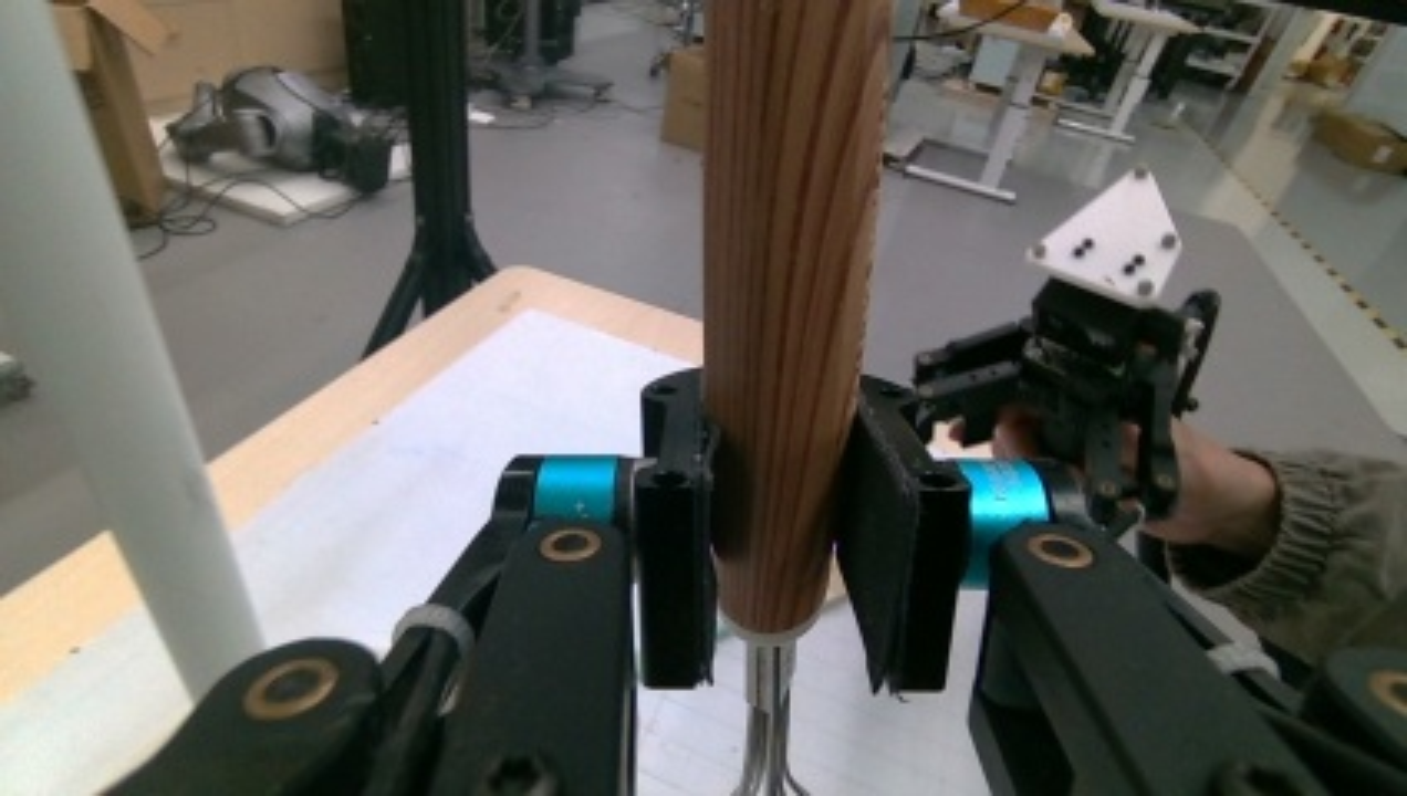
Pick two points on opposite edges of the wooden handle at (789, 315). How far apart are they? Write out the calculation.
Physical size ≈ 1.9 cm
Edge pixels: (704, 313), (863, 317)
Size in pixels = √((863 - 704)² + (317 - 313)²) = 159 px
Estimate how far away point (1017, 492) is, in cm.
8.1
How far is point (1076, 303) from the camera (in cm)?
30.8
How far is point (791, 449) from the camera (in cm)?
8.7
